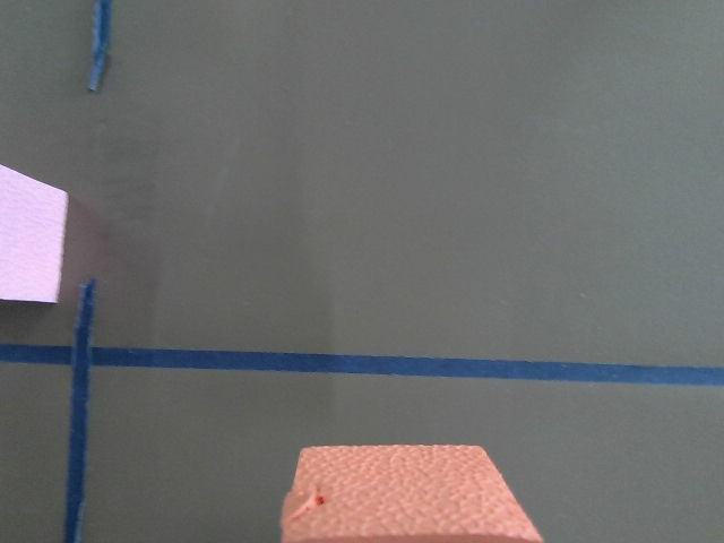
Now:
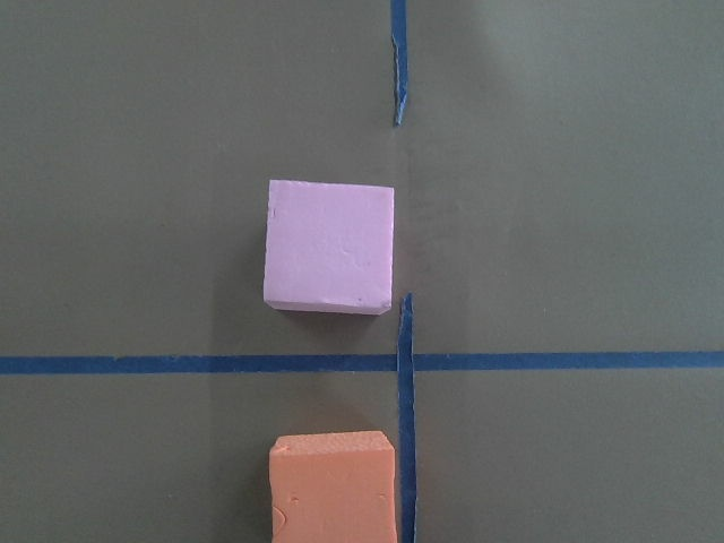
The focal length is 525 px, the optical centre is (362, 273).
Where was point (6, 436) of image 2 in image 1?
out of view
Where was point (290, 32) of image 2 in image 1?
out of view
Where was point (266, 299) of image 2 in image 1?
out of view
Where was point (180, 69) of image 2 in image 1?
out of view
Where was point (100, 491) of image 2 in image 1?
out of view
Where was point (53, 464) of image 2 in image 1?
out of view
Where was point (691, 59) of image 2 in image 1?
out of view
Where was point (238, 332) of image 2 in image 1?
out of view
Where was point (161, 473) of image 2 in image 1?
out of view
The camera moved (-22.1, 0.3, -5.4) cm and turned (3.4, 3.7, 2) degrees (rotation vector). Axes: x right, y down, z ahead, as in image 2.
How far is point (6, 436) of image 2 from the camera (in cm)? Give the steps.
Same point in image 1: out of view, so can't triangulate
Depth by eye: about 28.8 cm
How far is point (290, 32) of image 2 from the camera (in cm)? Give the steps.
Same point in image 1: out of view, so can't triangulate
Depth by eye: about 33.0 cm
